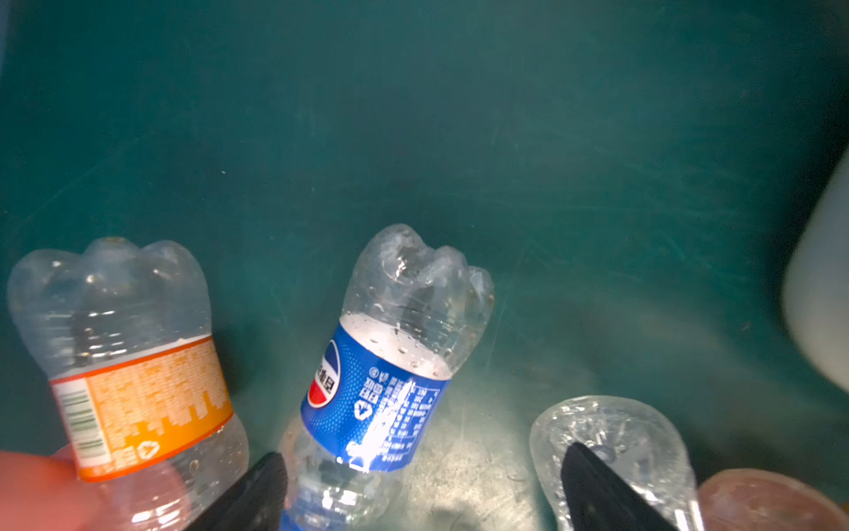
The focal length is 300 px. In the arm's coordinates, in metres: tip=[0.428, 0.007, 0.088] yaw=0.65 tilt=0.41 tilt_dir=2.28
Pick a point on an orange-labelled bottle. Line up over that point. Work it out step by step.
Orange-labelled bottle: at (133, 382)
Where the gripper would land: (417, 417)
Offset right in the picture ≈ -0.113 m
Offset up in the picture ≈ 0.015 m
Picture right, in the arm's axes = (cos(yaw), sin(yaw)) = (cos(0.65), sin(0.65)) = (0.796, 0.605)
Picture up, in the arm's axes = (-sin(yaw), cos(yaw)) = (-0.605, 0.796)
Move = offset right × picture right + offset up × picture up = -0.113 × (0.796, 0.605) + 0.015 × (-0.605, 0.796) = (-0.099, -0.056) m
Goal = tip + move = (0.428, 0.007) + (-0.099, -0.056) = (0.329, -0.049) m
Length of the move = √((-0.099)² + (-0.056)²) = 0.114 m
Lined up to begin with (within 0.02 m)? 0.114 ≥ 0.02, so no
